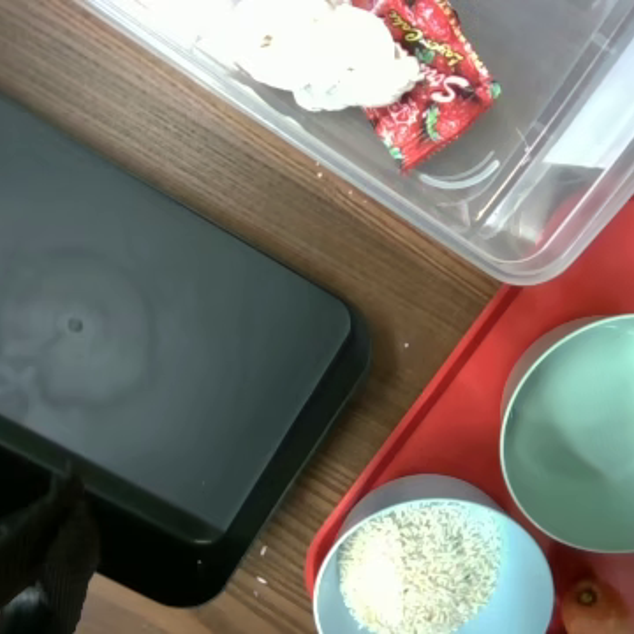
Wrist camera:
(1) If the robot grabbed at the view's centre and missed the red wrapper, which way should the next attempt move, left or right?
Solution: right
(2) To get the red wrapper more centred, should the arm rotate the camera a bit left?
Solution: no
